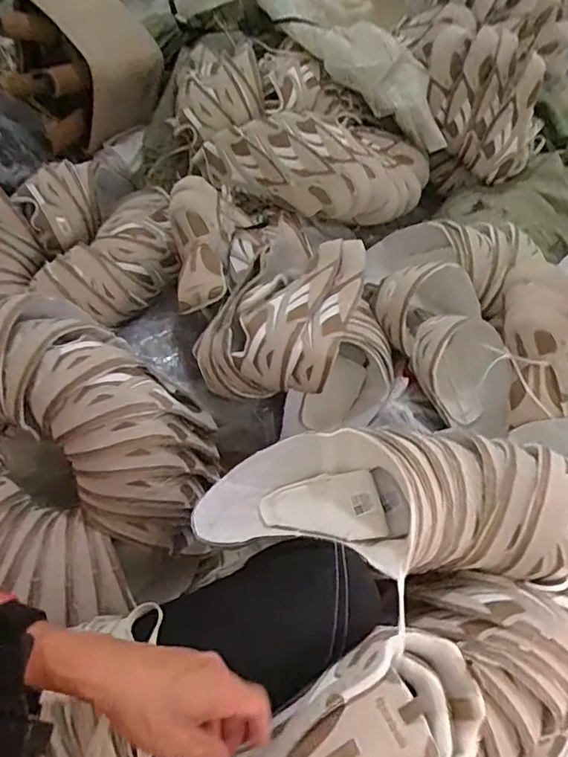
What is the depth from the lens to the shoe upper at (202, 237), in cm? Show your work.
Opposite edges: (190, 176), (204, 309)
Physical size across the line of sight ~ 21.9 cm
Size in pixels = sqrt((204 - 190)**2 + (309 - 176)**2) = 134 px
Focal length ~ 530 px
Distance = focal length * physical size / size in pixels = 530 * 21.9 / 134 = 86.6 cm
